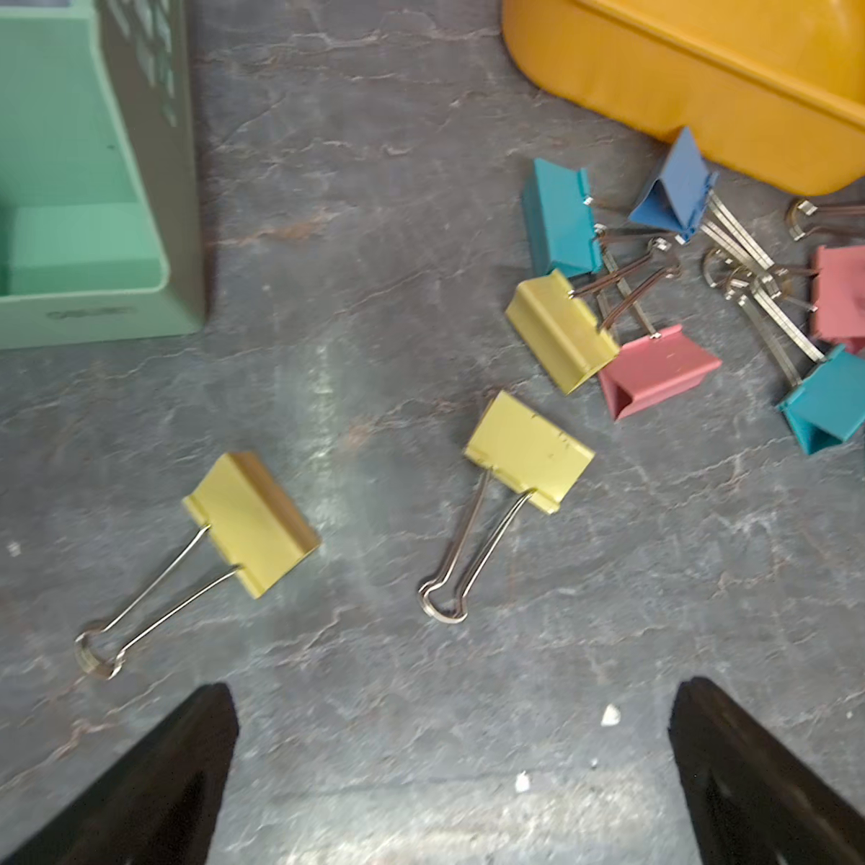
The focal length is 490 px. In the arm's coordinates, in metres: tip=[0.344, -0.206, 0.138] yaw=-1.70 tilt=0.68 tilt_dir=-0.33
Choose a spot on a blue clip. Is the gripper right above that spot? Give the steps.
Blue clip: pixel (556, 208)
Going straight down, the gripper lands at: (410, 604)
Error right in the image ≈ 0.069 m
Error up in the image ≈ 0.177 m
Image right, in the arm's axes = (cos(yaw), sin(yaw)) = (cos(-1.70), sin(-1.70)) = (-0.129, -0.992)
Image up, in the arm's axes = (-sin(yaw), cos(yaw)) = (0.992, -0.129)
Move = error right × image right + error up × image up = 0.069 × (-0.129, -0.992) + 0.177 × (0.992, -0.129) = (0.167, -0.091) m
Goal = tip + move = (0.344, -0.206) + (0.167, -0.091) = (0.511, -0.297) m
Distance to move = √(0.167² + (-0.091)²) = 0.190 m
Lined up (within 0.02 m)? 0.190 ≥ 0.02, so no
